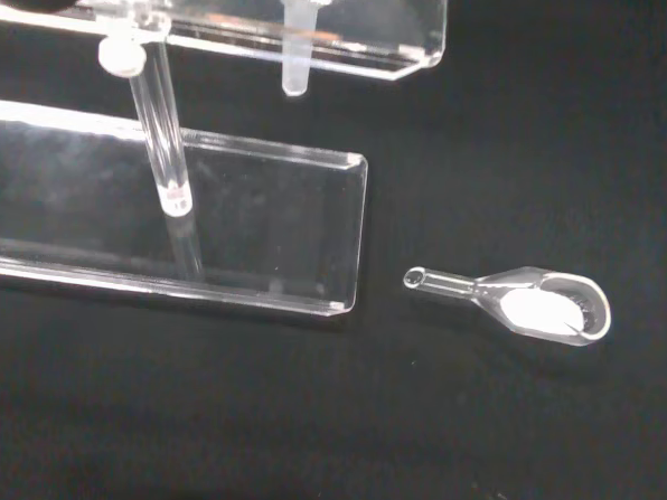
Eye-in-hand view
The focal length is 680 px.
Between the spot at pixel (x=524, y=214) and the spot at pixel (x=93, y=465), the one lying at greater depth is the spot at pixel (x=524, y=214).
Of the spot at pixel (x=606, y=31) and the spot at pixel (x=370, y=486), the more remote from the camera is the spot at pixel (x=606, y=31).
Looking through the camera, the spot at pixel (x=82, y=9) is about 0.194 m away.
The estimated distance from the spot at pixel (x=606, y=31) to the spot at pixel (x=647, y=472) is 0.283 m.
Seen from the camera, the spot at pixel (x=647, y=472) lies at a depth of 0.338 m.
